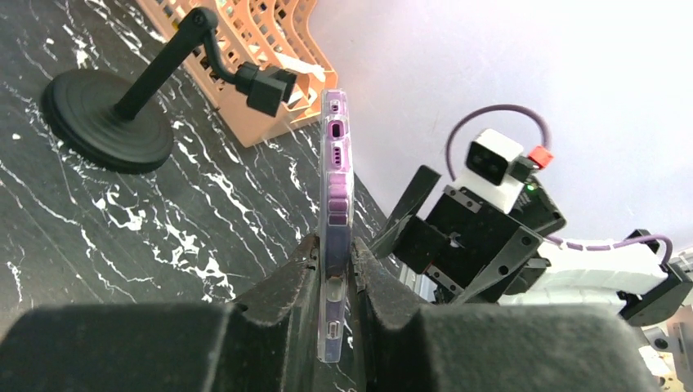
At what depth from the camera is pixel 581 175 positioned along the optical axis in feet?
2.308

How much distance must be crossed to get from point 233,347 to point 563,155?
2.670 feet

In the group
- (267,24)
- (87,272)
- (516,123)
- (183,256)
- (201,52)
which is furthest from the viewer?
(516,123)

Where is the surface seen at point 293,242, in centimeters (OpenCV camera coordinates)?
(-6.2, 5.8, 47.8)

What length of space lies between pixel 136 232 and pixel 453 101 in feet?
2.074

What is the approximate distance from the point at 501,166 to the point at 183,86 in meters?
0.397

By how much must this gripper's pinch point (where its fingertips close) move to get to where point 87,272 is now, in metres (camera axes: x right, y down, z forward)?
(-0.182, 0.036, 0.106)

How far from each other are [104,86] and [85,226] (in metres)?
0.145

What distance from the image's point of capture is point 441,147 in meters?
0.762

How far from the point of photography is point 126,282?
27.4 centimetres

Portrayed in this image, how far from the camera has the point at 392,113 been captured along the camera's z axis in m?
0.765

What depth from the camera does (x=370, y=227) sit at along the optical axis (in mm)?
709

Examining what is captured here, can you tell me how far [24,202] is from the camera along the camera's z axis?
246 mm

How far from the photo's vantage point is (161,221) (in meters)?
0.329

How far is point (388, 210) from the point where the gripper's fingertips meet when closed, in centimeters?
69.6

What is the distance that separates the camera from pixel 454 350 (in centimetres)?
3.1

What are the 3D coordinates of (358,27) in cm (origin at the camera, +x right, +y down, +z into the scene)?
(3.8, -35.6, 72.7)

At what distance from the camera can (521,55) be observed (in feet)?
2.186

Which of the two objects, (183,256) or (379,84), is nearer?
(183,256)

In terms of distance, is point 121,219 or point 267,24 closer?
point 121,219

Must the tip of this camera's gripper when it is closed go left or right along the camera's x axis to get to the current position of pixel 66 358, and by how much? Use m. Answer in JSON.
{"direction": "left", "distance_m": 0.022}

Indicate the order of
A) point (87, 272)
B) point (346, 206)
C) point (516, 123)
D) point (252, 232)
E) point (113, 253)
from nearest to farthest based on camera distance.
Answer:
point (346, 206) < point (87, 272) < point (113, 253) < point (252, 232) < point (516, 123)

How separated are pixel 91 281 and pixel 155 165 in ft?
0.432

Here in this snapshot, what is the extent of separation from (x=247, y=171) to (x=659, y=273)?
0.567 m

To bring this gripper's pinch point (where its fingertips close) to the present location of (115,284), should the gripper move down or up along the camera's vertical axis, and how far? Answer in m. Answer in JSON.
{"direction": "down", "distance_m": 0.047}

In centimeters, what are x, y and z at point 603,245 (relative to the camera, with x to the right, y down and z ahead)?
(35.9, 6.3, 47.6)
